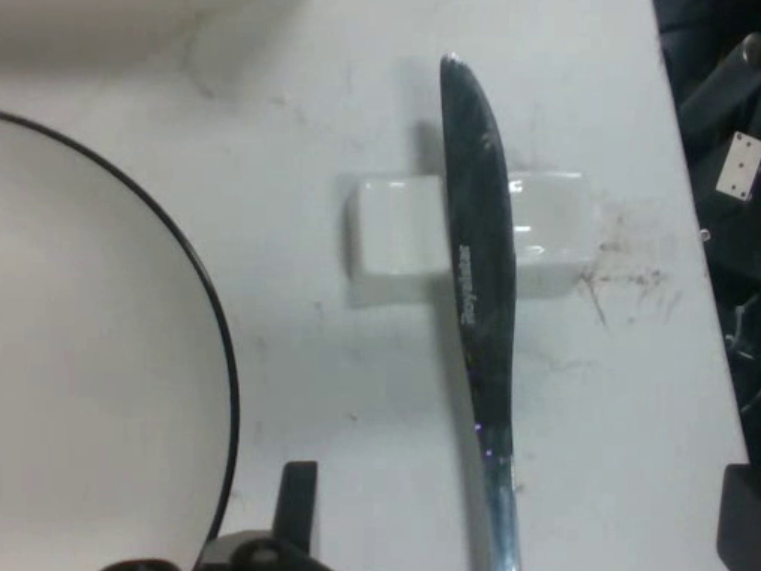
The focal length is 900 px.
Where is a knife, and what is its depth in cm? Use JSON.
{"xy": [477, 182], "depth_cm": 27.1}
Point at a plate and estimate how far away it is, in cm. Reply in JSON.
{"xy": [60, 391], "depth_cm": 27.2}
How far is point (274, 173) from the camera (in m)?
0.29
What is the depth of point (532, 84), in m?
0.30
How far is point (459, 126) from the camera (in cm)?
27.5
